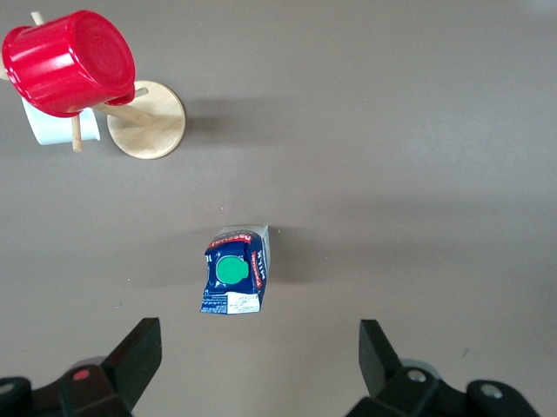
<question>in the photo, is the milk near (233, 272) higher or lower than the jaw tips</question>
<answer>In the photo, the milk near (233, 272) appears higher than the jaw tips.</answer>
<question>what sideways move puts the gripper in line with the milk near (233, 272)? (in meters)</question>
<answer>Roughly 0.044 m to the left.</answer>
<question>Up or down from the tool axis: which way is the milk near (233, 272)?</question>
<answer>Go down.</answer>
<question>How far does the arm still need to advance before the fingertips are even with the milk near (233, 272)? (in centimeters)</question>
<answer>Around 21.7 cm forward.</answer>
